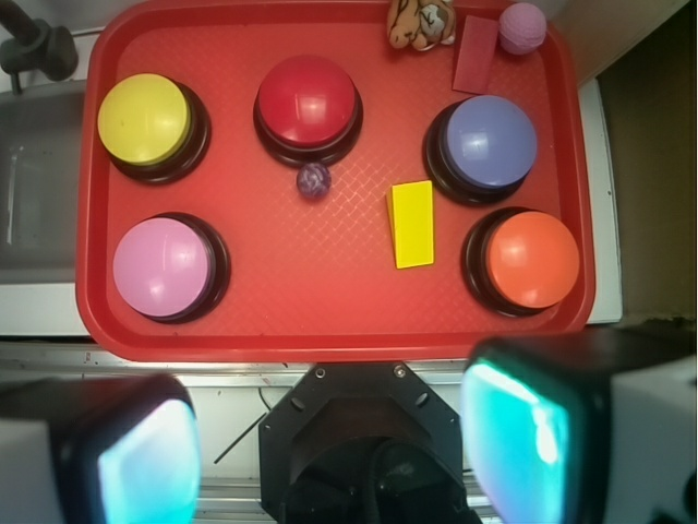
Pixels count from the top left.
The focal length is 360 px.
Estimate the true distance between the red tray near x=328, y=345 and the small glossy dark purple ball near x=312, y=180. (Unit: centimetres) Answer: 12.2 centimetres
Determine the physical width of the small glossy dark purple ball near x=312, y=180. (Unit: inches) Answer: 1.0 inches
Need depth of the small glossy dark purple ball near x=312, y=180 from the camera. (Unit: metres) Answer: 0.262 metres
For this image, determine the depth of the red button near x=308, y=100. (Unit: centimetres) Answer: 25.2 centimetres
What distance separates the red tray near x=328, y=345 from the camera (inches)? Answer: 10.6 inches
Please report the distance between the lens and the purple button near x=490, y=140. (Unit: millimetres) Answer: 253 millimetres
